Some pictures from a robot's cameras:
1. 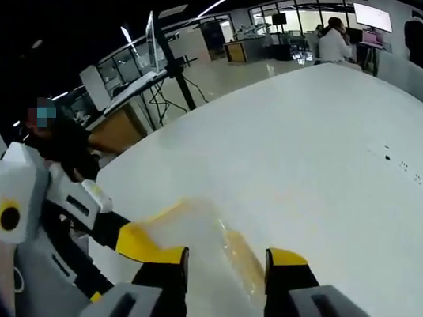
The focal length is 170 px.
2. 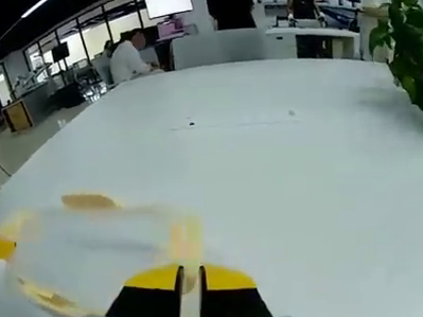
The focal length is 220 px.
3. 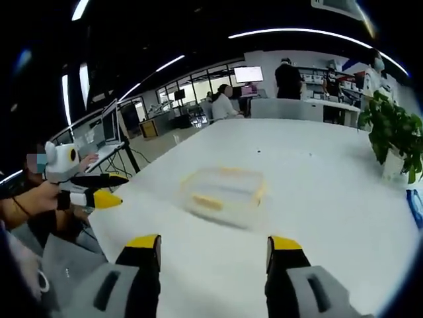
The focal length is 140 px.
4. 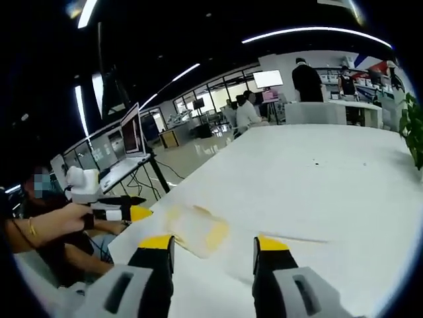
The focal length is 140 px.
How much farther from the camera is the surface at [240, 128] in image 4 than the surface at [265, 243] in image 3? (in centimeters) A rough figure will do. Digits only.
187
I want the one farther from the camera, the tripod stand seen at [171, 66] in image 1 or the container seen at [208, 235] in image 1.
tripod stand
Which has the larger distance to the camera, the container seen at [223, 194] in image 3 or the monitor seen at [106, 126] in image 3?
monitor
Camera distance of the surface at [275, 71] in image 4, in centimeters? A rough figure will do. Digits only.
213
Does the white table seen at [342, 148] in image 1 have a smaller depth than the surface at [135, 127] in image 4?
yes
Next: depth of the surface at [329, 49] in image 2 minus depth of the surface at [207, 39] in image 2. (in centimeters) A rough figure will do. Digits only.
169
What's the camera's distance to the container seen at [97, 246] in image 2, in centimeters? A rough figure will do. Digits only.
22
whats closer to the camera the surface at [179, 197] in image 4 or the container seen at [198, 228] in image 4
container seen at [198, 228] in image 4
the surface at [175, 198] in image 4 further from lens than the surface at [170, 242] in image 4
yes
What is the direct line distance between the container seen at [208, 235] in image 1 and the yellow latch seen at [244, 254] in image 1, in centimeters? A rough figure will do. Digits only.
6
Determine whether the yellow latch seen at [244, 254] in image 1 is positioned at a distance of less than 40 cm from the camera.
yes
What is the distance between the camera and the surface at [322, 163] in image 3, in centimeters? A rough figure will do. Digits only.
36
